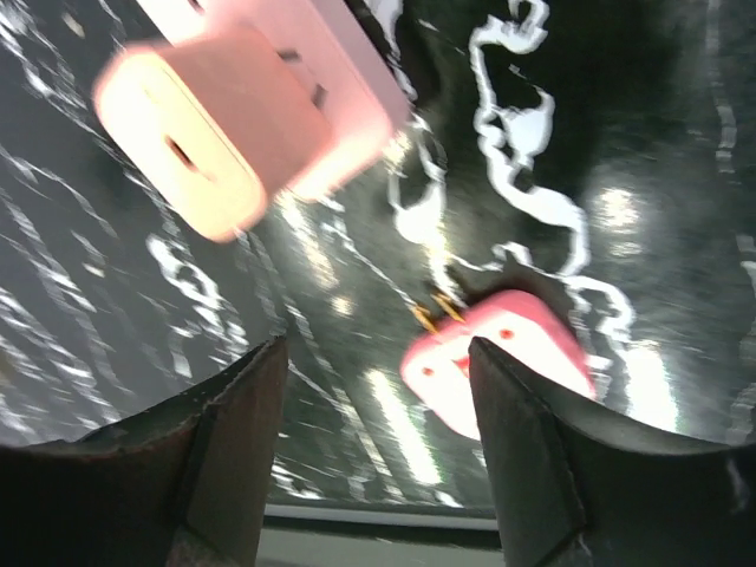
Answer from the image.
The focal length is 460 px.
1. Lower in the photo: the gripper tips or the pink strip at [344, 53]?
the gripper tips
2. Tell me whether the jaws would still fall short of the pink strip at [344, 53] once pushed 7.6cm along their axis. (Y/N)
N
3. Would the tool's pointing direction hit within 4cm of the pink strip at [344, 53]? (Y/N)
N
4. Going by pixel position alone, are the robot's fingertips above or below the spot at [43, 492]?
above
